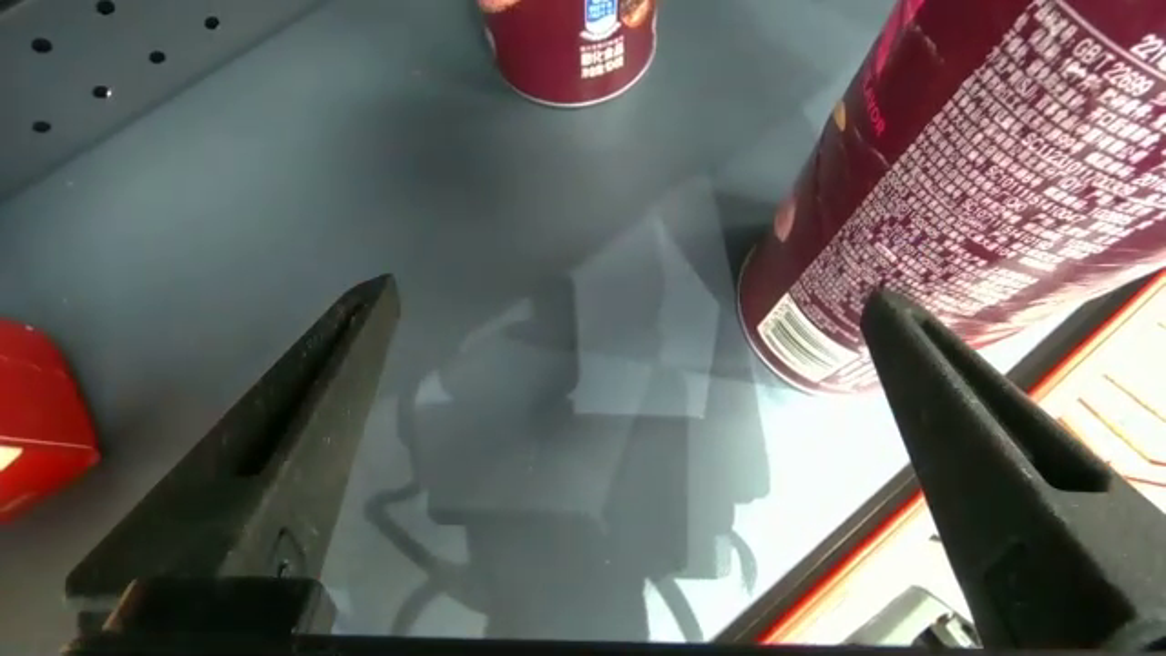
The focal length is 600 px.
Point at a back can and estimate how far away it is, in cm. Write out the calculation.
Pixel: (574, 44)
Edges: (494, 53), (653, 53)
Apparent span = 653 - 494 = 159 px
True span: about 6.1 cm
Depth = focal length * true span / apparent span = 600 * 6.1 / 159 = 23.0 cm
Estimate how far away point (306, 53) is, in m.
0.25
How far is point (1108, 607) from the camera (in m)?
0.07
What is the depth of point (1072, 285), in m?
0.10
